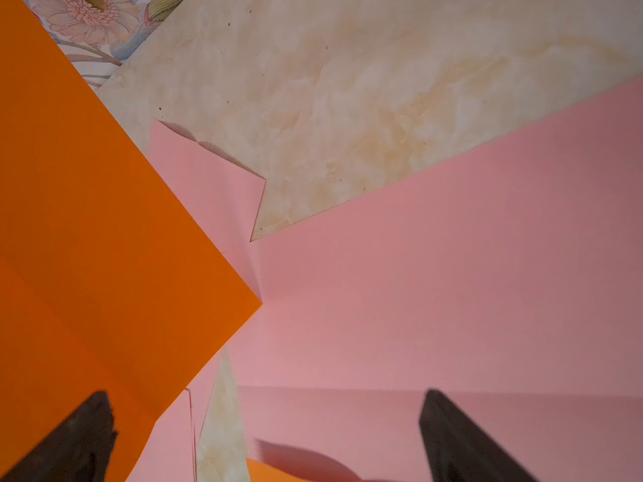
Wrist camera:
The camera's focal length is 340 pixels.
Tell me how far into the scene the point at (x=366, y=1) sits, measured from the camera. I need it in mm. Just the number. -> 204
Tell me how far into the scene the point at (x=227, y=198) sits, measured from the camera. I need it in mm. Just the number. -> 289
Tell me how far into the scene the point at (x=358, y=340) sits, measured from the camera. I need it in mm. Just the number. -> 218
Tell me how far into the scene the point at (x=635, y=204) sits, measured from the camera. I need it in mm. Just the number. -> 147
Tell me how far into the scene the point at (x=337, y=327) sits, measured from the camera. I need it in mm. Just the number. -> 227
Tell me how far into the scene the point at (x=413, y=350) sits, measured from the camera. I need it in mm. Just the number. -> 198
